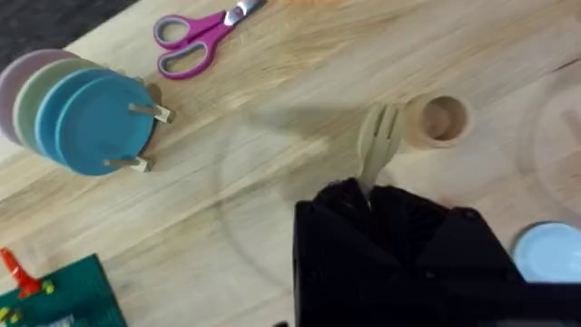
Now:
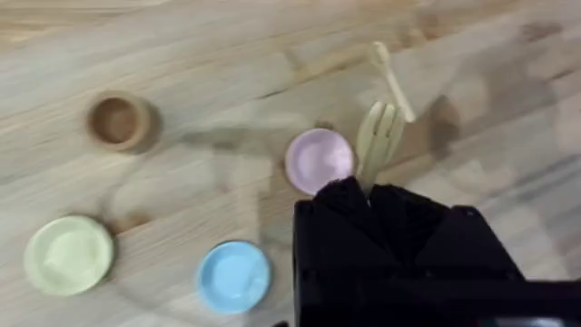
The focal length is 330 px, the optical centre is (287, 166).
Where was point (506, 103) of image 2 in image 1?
out of view
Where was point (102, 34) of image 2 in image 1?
[385, 40]
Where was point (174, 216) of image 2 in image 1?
[479, 203]
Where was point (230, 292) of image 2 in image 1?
[550, 274]
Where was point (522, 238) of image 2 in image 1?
out of view
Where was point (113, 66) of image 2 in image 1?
[400, 68]
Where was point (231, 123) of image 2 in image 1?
[525, 103]
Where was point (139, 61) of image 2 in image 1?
[423, 57]
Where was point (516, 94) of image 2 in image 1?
out of view
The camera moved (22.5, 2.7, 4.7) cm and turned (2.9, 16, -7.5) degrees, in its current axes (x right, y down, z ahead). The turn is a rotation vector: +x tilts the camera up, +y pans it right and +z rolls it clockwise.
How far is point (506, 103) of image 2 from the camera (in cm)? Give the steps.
In image 1: out of view, so can't triangulate
Estimated depth ≈ 44.5 cm
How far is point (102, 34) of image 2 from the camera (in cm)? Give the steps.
In image 1: (385, 40)
Lens distortion: small
With the camera's turn undone = (385, 40) rotated by (-2.9, -16, 7.5) degrees = (303, 71)
Disparity in x = 303 − 102 = 201 px
Pixels from centre = 303 − 287 = 16 px
Depth = (focal length × move right − pixels from centre × move ahead) ÷ disparity = (330 × 22.5 − 16 × 4.7) ÷ 201 = (7425 − 75.2) ÷ 201 = 7349.8 ÷ 201 = 36.6 cm
